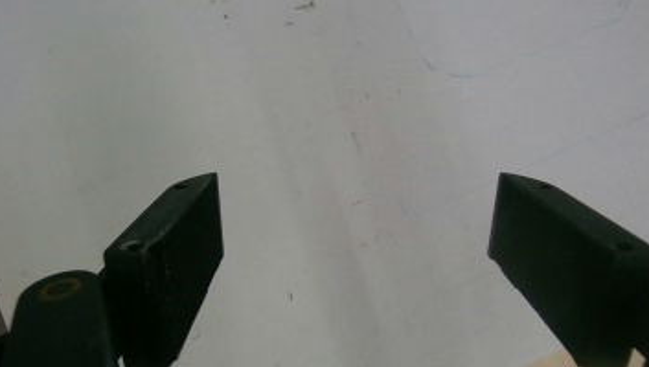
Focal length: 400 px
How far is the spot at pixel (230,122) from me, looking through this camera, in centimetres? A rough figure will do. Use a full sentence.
The spot at pixel (230,122) lies at roughly 25 cm from the camera.
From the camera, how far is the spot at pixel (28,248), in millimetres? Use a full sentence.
The spot at pixel (28,248) has a depth from the camera of 236 mm.
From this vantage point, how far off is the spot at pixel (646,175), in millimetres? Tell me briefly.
The spot at pixel (646,175) sits 281 mm from the camera.
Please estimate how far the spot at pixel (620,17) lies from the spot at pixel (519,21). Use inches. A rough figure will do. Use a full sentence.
The 3D distance between the spot at pixel (620,17) and the spot at pixel (519,21) comes to 3 in.
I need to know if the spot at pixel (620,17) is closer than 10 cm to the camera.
no
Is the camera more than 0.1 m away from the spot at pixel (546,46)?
yes
